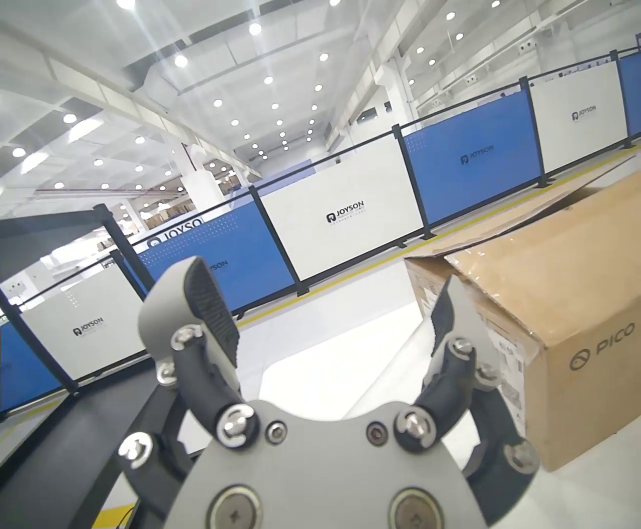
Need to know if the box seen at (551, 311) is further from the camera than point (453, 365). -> Yes.
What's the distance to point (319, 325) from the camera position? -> 187.3 cm.
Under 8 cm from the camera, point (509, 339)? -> No.
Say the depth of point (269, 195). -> 231.5 cm.
